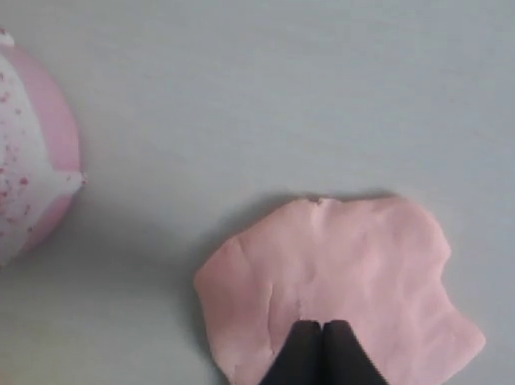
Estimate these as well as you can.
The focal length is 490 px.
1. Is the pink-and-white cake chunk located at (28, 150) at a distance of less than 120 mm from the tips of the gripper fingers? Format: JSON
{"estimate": true}
